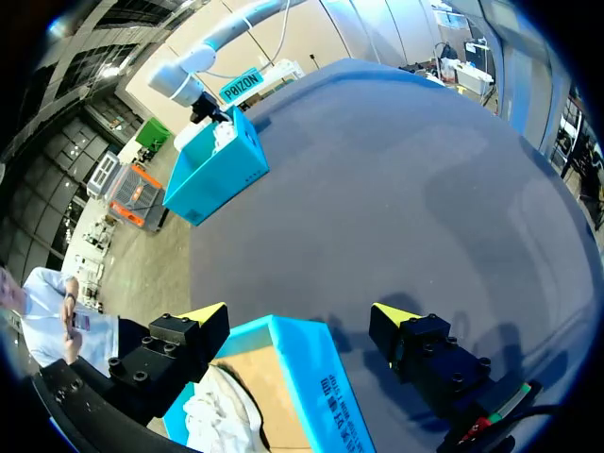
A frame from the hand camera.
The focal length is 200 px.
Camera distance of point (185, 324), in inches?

2.7

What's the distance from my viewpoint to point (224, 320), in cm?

10.2

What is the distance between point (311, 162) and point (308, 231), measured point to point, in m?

0.187

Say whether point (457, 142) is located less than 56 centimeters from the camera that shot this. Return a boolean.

true

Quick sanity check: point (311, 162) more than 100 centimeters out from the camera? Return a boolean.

false

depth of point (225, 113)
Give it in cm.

63.3

